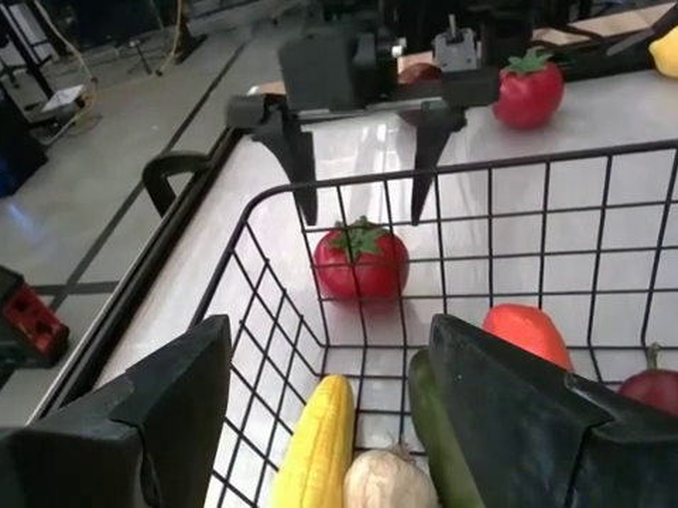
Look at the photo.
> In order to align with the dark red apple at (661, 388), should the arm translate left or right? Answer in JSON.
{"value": "right"}
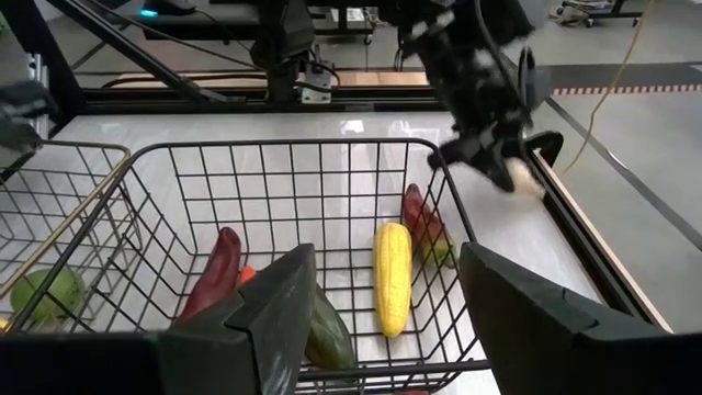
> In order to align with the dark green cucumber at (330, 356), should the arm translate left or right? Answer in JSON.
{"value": "left"}
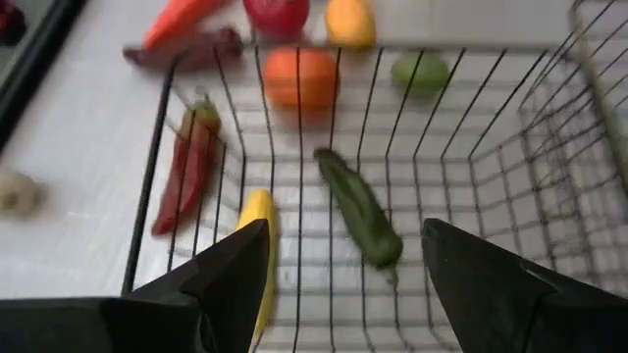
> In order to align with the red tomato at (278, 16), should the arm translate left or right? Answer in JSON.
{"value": "left"}
